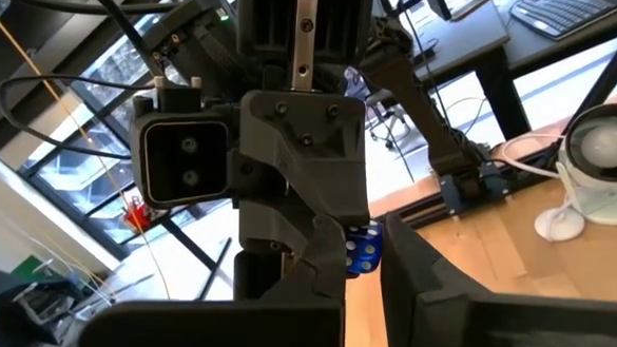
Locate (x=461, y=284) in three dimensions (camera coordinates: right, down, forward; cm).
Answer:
(2.9, 2.1, 6.4)

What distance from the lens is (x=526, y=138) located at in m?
0.633

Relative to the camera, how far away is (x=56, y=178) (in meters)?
3.556

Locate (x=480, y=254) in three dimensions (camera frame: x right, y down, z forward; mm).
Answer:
(274, 129, 535)

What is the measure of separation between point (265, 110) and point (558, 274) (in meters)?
0.490

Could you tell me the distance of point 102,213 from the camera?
369.2cm

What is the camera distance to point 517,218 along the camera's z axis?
541 mm

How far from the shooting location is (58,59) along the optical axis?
2.704 m

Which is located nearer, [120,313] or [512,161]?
[120,313]

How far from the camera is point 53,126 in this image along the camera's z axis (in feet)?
10.070

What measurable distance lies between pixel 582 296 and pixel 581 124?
227mm

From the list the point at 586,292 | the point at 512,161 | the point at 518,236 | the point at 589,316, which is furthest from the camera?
the point at 512,161

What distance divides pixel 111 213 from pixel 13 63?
5.357 feet

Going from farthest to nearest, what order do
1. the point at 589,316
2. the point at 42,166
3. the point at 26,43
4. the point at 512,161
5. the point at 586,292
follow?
the point at 42,166, the point at 26,43, the point at 512,161, the point at 586,292, the point at 589,316

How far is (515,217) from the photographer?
545 millimetres

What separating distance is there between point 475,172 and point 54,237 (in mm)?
4338

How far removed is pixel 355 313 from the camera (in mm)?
582

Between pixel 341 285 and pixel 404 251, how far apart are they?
20mm

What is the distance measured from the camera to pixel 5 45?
2.712 meters

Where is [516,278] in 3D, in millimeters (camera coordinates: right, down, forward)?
(296, 150, 476)

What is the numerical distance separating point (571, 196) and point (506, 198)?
95 millimetres

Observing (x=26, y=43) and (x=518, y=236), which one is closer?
(x=518, y=236)

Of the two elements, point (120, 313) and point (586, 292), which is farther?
point (586, 292)
